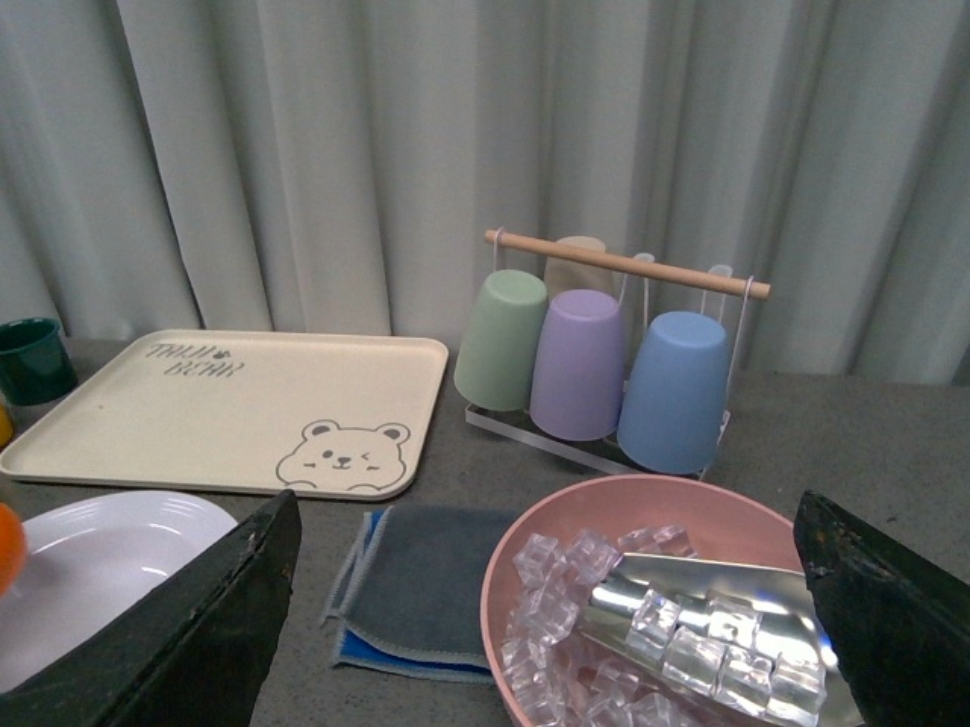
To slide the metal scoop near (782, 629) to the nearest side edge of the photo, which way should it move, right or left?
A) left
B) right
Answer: B
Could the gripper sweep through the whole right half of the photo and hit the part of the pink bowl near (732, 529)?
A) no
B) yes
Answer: B
